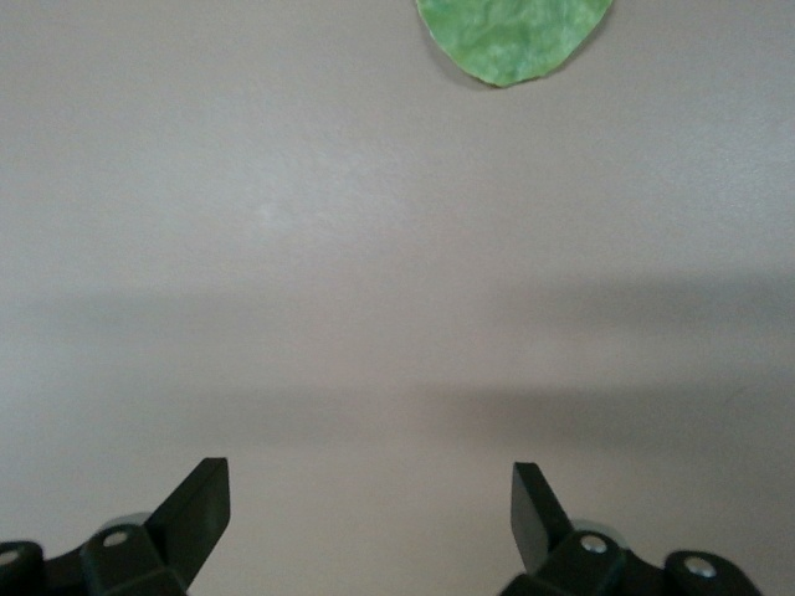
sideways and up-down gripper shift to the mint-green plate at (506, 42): Right by 71 mm; up by 203 mm
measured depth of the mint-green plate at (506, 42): 278 mm
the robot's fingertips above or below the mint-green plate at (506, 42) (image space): Below
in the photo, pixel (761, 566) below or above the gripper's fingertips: Below
